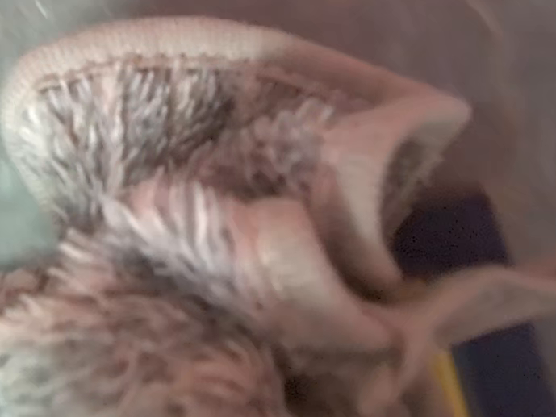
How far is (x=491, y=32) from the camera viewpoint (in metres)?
0.110

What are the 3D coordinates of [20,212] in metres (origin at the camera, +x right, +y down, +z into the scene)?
(-0.059, 0.001, 0.116)

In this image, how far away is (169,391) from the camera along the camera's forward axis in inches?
2.63

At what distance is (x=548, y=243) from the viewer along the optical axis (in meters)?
0.111

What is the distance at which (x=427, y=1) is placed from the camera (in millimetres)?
110

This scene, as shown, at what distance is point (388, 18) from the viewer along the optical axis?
11.1 centimetres

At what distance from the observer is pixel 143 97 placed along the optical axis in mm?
85

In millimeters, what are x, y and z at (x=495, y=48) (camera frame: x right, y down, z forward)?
(39, -29, 110)

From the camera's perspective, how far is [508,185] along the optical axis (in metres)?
0.111

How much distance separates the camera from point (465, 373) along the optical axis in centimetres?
10.9

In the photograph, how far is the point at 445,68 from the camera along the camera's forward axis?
0.363ft
